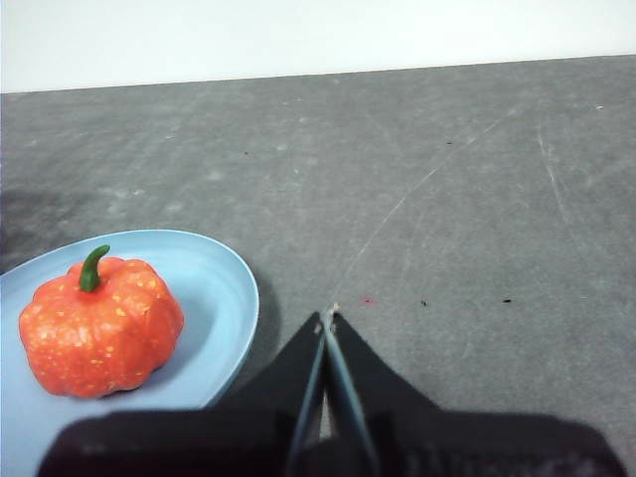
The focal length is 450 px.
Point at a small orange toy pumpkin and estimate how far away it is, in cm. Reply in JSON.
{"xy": [100, 325], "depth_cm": 22.3}
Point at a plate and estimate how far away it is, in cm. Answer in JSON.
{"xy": [209, 278], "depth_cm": 31.8}
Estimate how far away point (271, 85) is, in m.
0.683
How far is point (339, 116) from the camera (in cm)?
56.4
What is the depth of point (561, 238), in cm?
33.6
